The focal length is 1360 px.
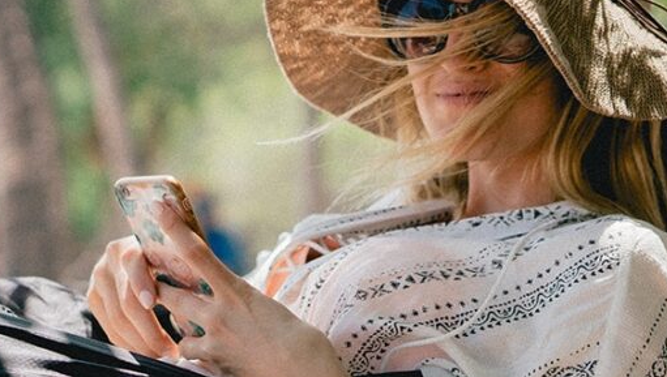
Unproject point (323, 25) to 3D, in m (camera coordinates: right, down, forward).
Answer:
(-0.02, -0.27, 2.21)

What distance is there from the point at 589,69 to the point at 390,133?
0.63 meters

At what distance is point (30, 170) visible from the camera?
706 centimetres

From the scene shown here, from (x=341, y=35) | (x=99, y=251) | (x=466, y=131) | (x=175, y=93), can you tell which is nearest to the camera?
(x=466, y=131)

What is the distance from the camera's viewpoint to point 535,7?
68.1 inches

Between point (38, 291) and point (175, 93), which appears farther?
point (175, 93)

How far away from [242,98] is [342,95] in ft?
75.5

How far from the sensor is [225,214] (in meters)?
29.8

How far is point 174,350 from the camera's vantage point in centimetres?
183

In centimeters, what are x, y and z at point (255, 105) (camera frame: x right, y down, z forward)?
(-151, -162, 2630)

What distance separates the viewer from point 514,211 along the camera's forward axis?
1.85 metres

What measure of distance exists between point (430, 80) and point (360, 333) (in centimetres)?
40

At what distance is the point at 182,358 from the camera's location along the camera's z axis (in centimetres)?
167

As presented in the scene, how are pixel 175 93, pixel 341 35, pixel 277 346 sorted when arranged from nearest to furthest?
pixel 277 346, pixel 341 35, pixel 175 93

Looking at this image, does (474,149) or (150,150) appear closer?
(474,149)

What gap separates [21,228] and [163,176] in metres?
5.62

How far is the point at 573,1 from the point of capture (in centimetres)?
179

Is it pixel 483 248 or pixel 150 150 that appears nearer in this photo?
pixel 483 248

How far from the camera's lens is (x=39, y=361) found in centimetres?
145

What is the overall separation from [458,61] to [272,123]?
86.4 feet

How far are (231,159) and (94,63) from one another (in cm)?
2035

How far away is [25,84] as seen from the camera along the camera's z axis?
7.15m

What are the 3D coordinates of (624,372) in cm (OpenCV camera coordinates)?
(33, 21, 152)
